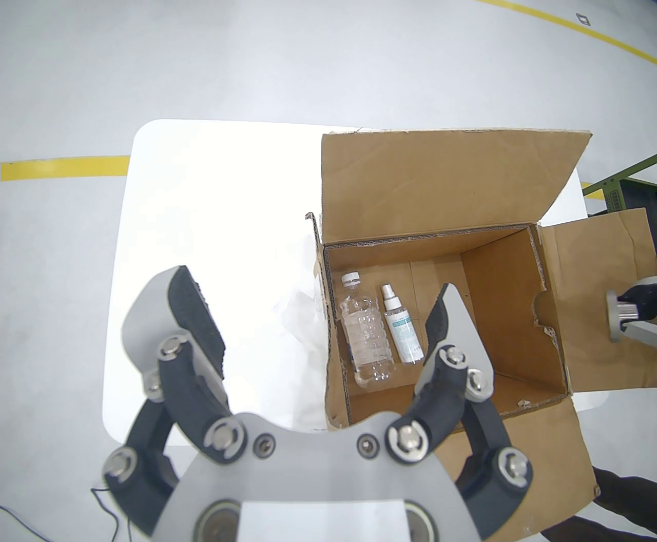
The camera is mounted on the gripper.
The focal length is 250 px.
Say the depth of the smaller spray bottle at column 400, row 329. (Unit: millimeters) Number only.
=> 412
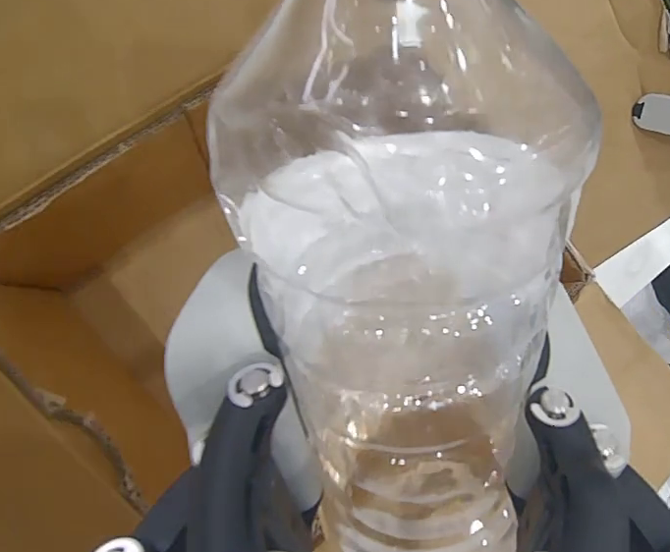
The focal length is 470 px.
Say the depth of the bottle at column 400, row 158. (Unit: millimeters) Number only.
=> 74
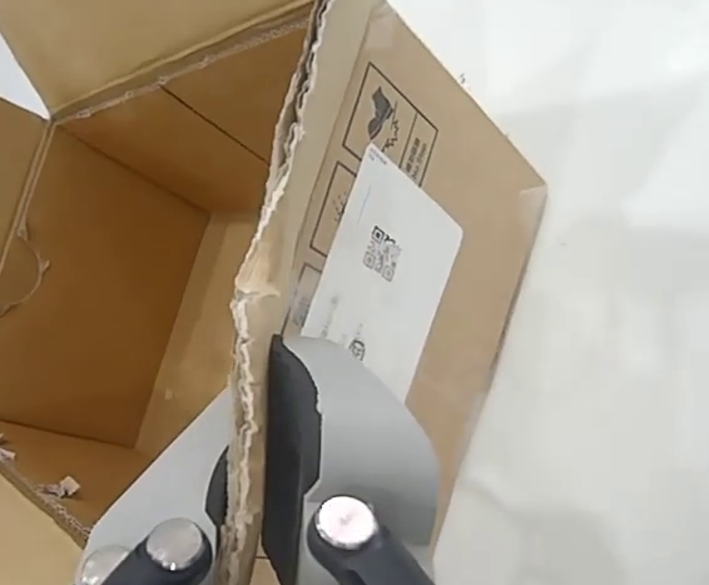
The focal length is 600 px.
Say the depth of the point at column 29, row 269. (Unit: millimeters) Number only.
=> 402
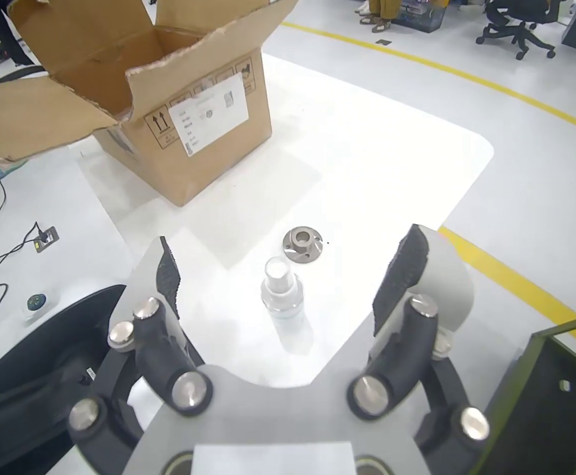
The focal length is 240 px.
Say the depth of the round metal flange at column 302, row 246. (Unit: millimeters) Number only.
=> 319
